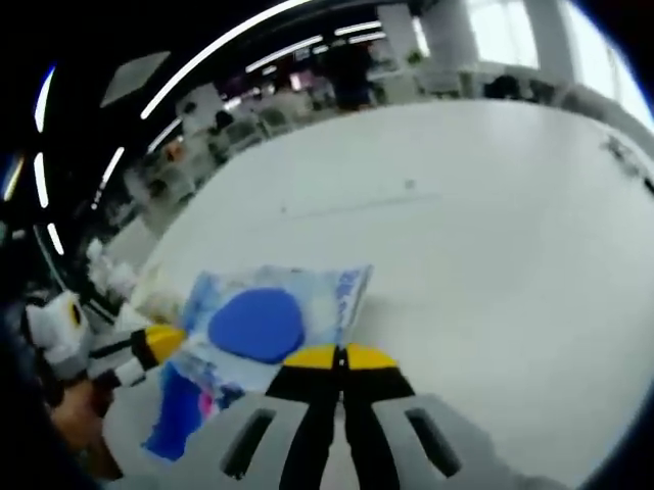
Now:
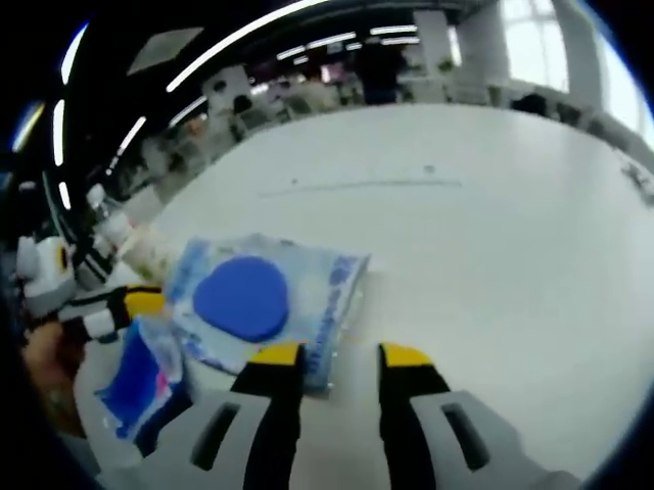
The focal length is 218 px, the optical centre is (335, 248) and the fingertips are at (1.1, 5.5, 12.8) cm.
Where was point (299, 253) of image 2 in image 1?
[306, 277]
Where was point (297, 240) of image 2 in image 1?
[304, 267]
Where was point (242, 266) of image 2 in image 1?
[255, 297]
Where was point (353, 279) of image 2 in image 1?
[356, 290]
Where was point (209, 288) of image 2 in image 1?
[225, 320]
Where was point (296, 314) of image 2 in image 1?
[311, 333]
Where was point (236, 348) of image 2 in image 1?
[258, 369]
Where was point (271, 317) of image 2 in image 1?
[287, 339]
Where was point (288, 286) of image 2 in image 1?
[301, 309]
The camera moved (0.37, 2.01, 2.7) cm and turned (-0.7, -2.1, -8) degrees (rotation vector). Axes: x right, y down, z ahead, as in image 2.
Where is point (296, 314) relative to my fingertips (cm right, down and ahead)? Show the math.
Same point in image 1: (311, 333)
Lens distortion: too large to triangulate
Depth ≈ 14.4 cm
Right of the camera ≈ -2.7 cm
Down from the camera ≈ 4.6 cm
Offset = (right, down, depth) − fingertips = (-2.7, 4.6, 14.4) − (1.1, 5.5, 12.8) = (-3.8, -0.9, 1.6) cm
If I closed now, would that point be between the fingertips? no
